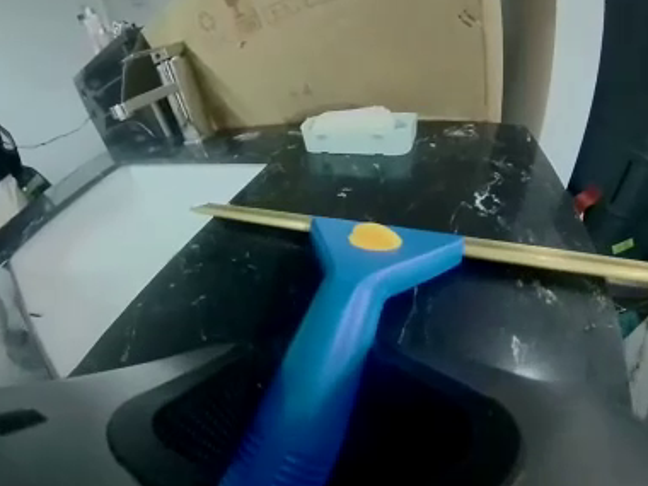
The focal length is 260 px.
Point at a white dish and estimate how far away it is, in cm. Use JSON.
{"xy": [358, 132], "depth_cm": 25.5}
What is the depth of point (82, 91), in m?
0.817
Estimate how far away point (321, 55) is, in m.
0.294
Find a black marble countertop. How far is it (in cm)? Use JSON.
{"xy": [497, 183], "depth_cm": 18.1}
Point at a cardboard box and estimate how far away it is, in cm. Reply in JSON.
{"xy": [343, 5], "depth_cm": 23.6}
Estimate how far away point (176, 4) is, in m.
0.302
